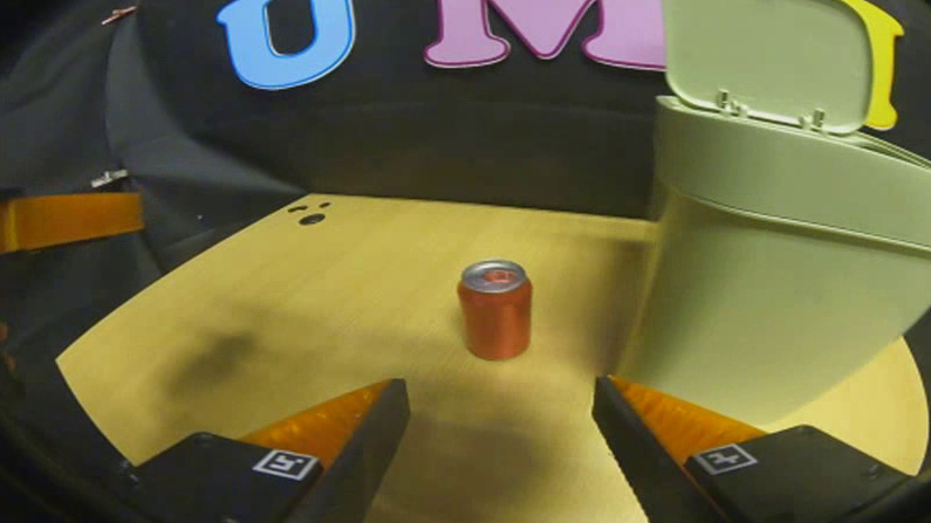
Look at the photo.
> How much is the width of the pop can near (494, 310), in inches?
approximately 2.4in
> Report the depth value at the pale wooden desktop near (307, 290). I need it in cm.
approximately 44.5cm
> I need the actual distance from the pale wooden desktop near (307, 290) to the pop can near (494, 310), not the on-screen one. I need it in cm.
approximately 30.6cm
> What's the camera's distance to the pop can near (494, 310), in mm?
approximately 288mm
